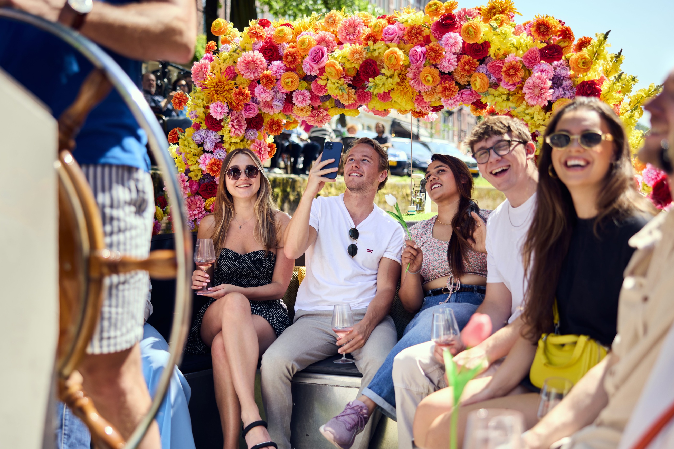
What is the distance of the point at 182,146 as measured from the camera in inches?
213

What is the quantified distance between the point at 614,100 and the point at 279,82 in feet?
8.30

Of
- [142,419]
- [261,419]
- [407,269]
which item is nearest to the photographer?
[142,419]

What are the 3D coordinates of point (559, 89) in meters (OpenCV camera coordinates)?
(1.57, -0.95, 4.38)

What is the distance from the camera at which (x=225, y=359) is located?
3.44 meters

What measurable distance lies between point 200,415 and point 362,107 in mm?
3004

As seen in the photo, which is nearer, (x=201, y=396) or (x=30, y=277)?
(x=30, y=277)

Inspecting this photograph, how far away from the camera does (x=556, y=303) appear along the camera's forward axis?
2447mm

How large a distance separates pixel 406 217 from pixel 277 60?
66.7 inches

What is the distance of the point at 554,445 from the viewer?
1.88 m

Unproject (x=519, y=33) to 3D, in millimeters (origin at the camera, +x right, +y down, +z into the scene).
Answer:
(1344, -1406, 4575)

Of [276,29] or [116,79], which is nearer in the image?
[116,79]

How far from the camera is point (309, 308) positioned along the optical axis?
4.06 metres

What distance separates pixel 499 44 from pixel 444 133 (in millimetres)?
47858

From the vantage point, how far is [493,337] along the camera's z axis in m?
2.81

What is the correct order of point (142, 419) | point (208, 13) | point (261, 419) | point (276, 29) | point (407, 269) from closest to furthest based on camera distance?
point (142, 419)
point (261, 419)
point (407, 269)
point (276, 29)
point (208, 13)

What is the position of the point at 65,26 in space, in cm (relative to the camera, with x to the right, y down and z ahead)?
(-57, -41, 128)

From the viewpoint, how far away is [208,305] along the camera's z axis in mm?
3853

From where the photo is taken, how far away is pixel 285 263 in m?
4.04

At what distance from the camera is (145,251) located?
5.52 feet

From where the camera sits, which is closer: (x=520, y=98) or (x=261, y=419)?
(x=261, y=419)

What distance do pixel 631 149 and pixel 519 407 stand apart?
2.65 meters

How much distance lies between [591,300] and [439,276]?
5.51 feet
